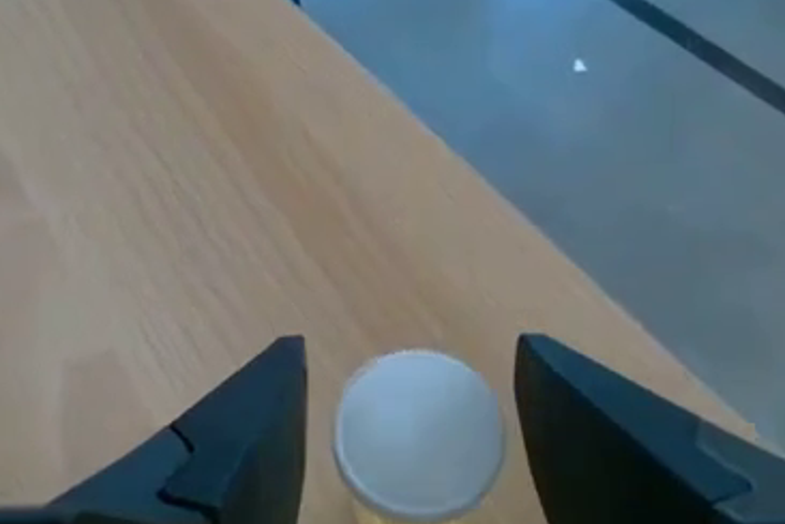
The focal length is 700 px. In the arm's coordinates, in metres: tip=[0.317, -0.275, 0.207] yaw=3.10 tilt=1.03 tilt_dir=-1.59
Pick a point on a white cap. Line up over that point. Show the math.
White cap: at (417, 424)
Going straight down, the gripper lands at: (424, 362)
Offset right in the image ≈ -0.002 m
Offset up in the image ≈ -0.010 m
Image right, in the arm's axes = (cos(yaw), sin(yaw)) = (cos(3.10), sin(3.10)) = (-0.999, 0.042)
Image up, in the arm's axes = (-sin(yaw), cos(yaw)) = (-0.042, -0.999)
Move = offset right × image right + offset up × image up = -0.002 × (-0.999, 0.042) + (-0.010) × (-0.042, -0.999) = (0.002, 0.010) m
New position = tip + move = (0.317, -0.275) + (0.002, 0.010) = (0.319, -0.265) m
Distance to move = √(0.002² + 0.010²) = 0.010 m
Lined up to begin with (within 0.02 m)? 0.010 < 0.02, so yes
